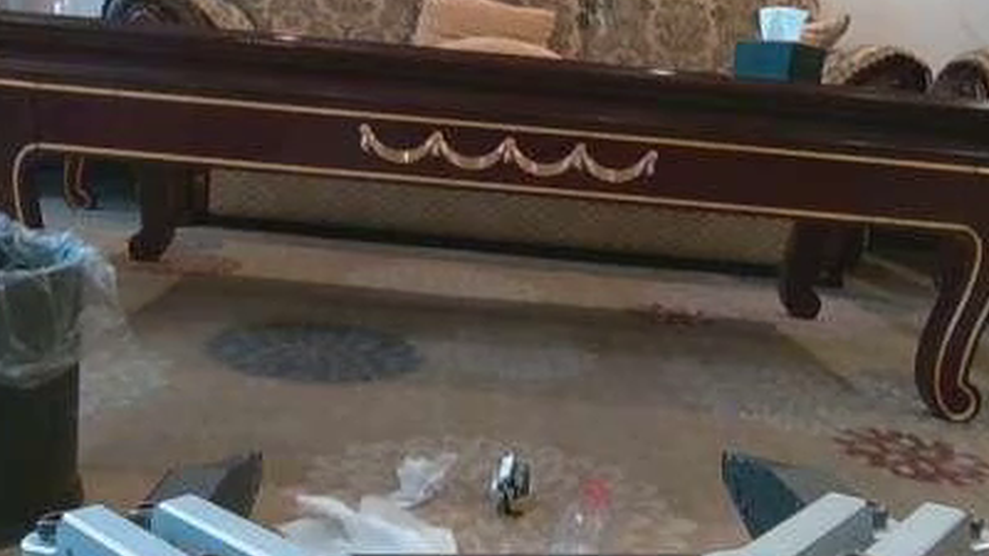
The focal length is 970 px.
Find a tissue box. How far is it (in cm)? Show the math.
Pixel: (760, 58)
Endpoints: (736, 58), (822, 63)
Span in the image = √((822 - 736)² + (63 - 58)²) = 86 px
Physical span ≈ 16.2 cm
Depth = focal length · physical span / span in the image = 970 · 16.2 / 86 = 182.7 cm
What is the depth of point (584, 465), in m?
1.233
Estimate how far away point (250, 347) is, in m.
1.623
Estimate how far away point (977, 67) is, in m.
2.393
